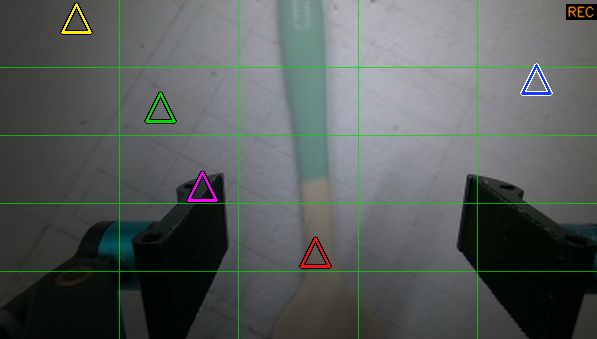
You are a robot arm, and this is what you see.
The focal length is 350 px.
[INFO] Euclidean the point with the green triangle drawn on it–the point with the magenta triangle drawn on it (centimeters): 6.5
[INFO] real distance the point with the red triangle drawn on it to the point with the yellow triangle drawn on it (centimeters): 13.6
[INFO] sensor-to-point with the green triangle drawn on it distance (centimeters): 14.2
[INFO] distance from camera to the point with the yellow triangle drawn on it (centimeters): 14.8
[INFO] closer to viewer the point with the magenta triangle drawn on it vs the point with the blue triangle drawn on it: point with the magenta triangle drawn on it
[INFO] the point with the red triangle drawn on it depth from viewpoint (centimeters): 13.3
